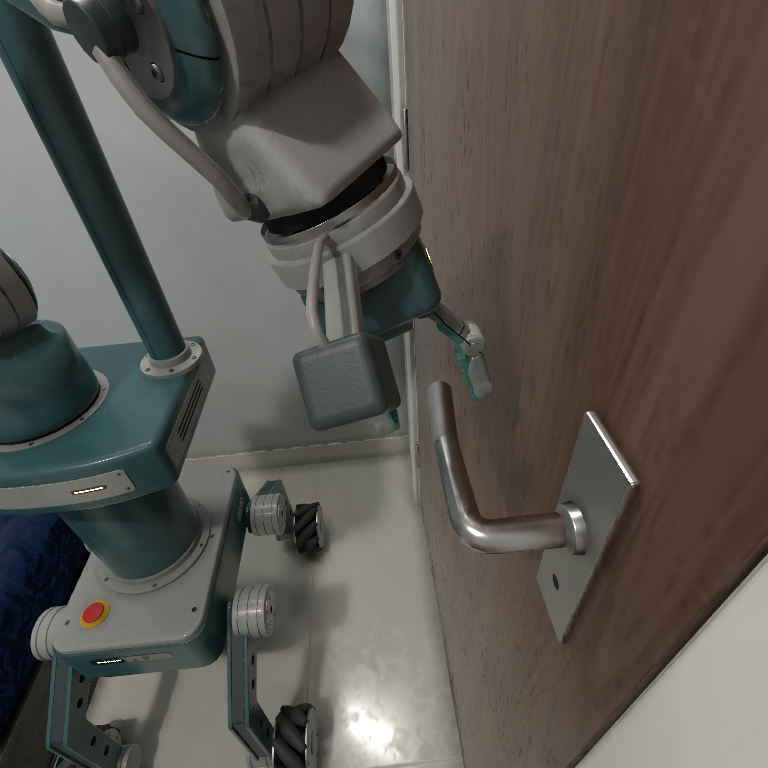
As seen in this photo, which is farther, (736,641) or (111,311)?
(111,311)

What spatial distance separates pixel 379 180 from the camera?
17.0 centimetres

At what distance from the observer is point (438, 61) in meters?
0.448

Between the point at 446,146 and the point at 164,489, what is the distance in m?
0.673

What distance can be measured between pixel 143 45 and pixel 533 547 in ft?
0.780

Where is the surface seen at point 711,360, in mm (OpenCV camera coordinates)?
(92, -7, 126)

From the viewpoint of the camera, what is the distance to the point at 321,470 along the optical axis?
5.160ft

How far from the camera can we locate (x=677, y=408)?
5.62 inches

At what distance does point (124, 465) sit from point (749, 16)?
622 mm

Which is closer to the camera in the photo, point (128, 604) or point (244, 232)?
point (128, 604)

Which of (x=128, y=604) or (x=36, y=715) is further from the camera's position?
(x=36, y=715)

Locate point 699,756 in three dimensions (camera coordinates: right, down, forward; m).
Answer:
(0.088, 0.103, 0.125)

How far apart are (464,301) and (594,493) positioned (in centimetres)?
28.1

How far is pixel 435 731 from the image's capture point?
0.986 metres

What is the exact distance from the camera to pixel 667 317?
0.143 metres

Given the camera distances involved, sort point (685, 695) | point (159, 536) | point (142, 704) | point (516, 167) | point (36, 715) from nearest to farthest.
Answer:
1. point (685, 695)
2. point (516, 167)
3. point (159, 536)
4. point (36, 715)
5. point (142, 704)

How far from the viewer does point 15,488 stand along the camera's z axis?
535mm

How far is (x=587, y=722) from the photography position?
9.60 inches

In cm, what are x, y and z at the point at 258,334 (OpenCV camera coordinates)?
(-34.9, -13.8, 125.0)

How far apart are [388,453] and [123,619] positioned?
960mm

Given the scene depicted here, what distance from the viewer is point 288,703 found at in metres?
1.046

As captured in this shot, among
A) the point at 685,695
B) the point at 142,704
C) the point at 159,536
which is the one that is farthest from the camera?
the point at 142,704
